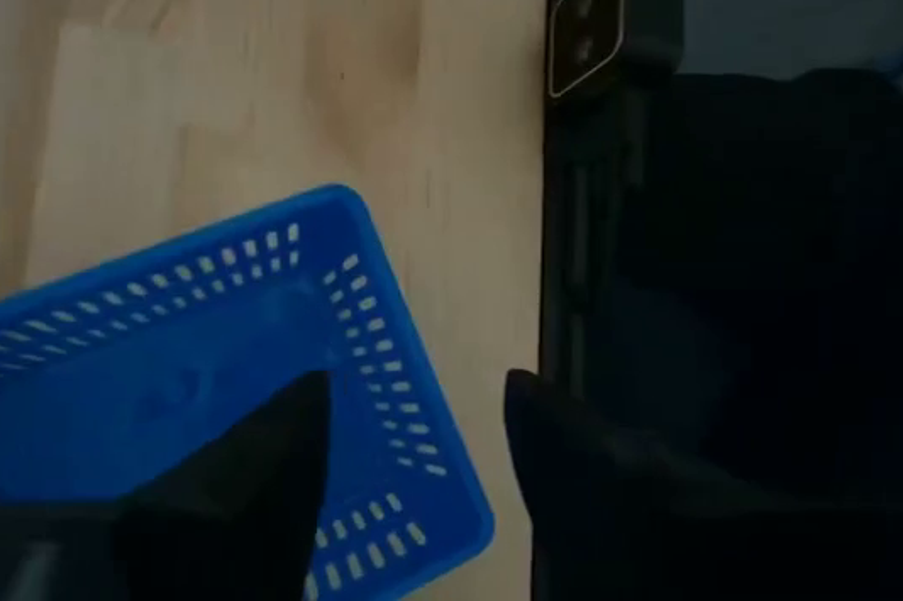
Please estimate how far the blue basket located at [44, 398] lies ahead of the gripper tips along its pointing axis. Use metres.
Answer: Around 0.070m to go.
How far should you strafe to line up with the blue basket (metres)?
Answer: 0.125m to the left, approximately.
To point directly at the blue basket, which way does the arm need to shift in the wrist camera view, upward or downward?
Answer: Looks like down.
